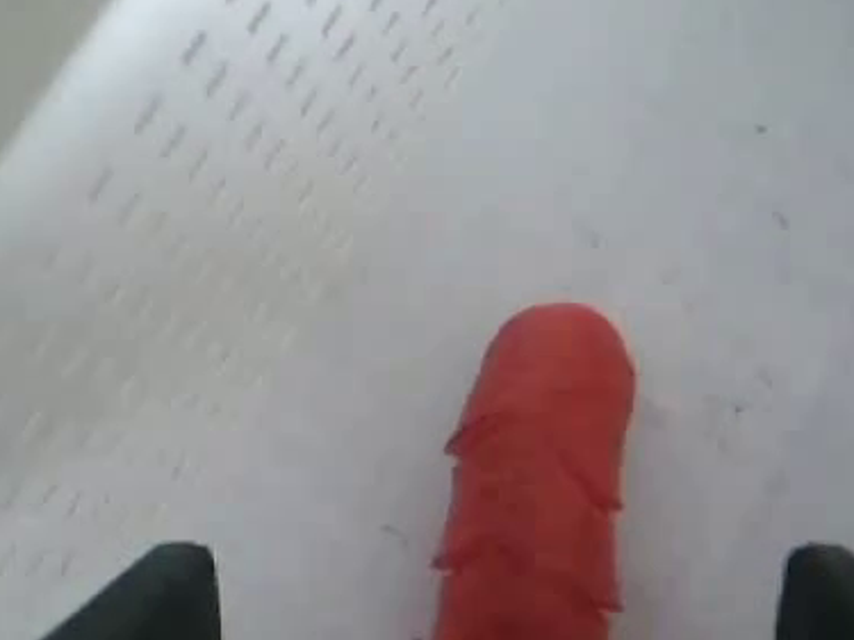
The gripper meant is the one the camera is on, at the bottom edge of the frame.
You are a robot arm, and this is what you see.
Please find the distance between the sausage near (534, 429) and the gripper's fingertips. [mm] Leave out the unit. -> 61
